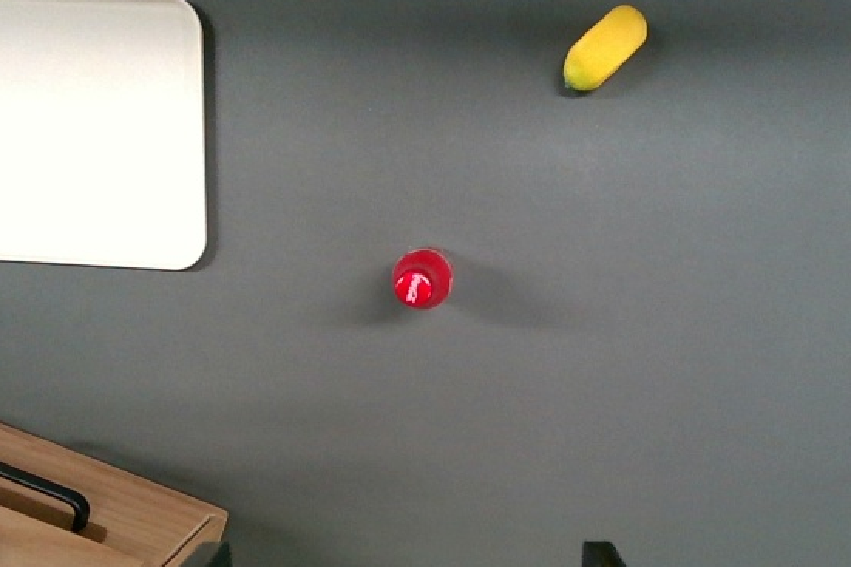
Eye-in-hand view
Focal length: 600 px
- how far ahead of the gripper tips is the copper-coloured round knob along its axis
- I can't answer that: there isn't a copper-coloured round knob in the photo.
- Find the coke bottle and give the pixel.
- column 422, row 278
